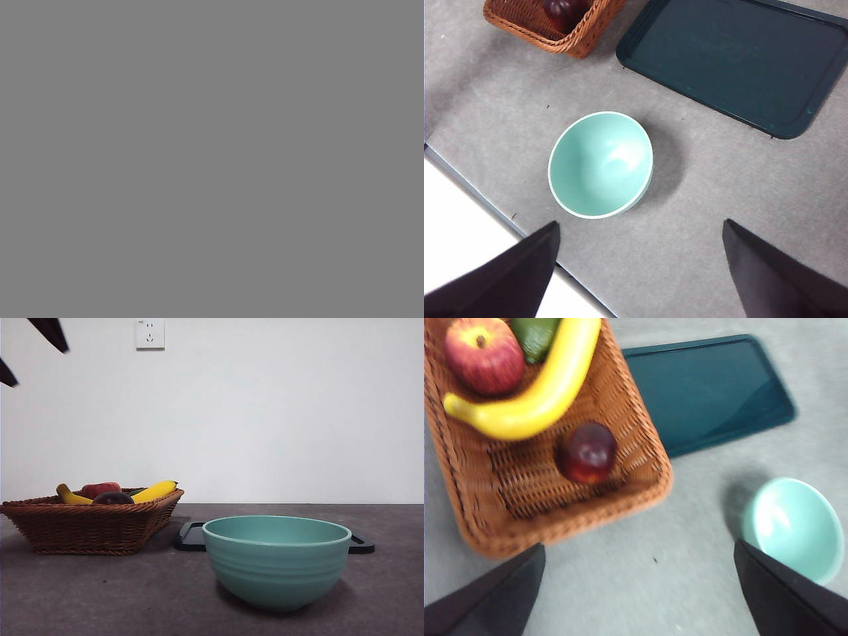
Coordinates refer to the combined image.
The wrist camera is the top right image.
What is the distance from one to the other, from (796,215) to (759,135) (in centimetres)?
9.3

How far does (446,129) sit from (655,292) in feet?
1.327

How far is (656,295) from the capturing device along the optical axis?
0.313 metres

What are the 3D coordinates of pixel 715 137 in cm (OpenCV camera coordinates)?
(8.6, -2.3, 35.0)

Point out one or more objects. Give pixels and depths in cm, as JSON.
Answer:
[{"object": "bowl", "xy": [601, 163], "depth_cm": 37.3}]

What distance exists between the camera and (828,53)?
340 millimetres

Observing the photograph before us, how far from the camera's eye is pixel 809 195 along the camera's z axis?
30.4 cm

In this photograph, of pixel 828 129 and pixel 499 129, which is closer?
pixel 828 129

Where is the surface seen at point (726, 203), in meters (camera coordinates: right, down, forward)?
(0.092, 0.049, 0.323)

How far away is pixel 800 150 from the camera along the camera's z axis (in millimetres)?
320

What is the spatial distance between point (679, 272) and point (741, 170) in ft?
0.422

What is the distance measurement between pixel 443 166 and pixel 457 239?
0.398ft

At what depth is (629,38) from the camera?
425 millimetres

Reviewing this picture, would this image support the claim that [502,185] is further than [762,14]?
Yes

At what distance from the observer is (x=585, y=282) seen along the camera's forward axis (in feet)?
1.107

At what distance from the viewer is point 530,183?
1.310 ft

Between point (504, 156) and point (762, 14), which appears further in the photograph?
point (504, 156)

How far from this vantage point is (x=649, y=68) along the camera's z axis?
1.313ft
